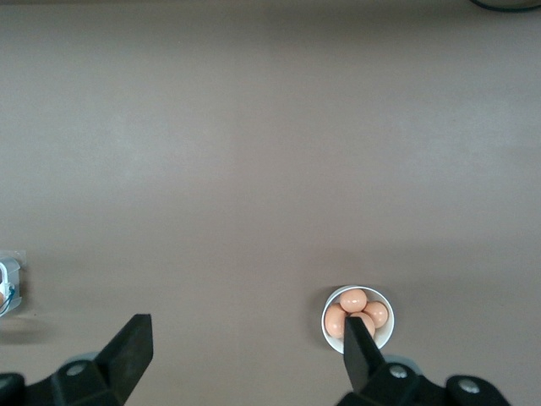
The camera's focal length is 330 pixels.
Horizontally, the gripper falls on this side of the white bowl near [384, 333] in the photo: left
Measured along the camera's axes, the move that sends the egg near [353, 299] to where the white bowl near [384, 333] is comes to 0.050 m to the right, 0.056 m down and 0.001 m forward.
